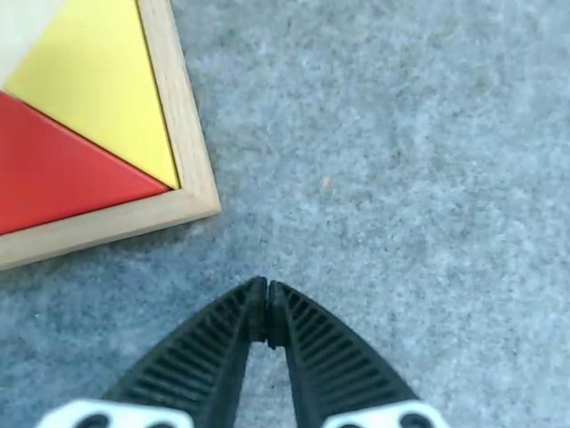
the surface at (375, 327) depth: 13.5 centimetres
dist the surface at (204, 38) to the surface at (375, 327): 12.0 centimetres
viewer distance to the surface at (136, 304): 13.5 centimetres
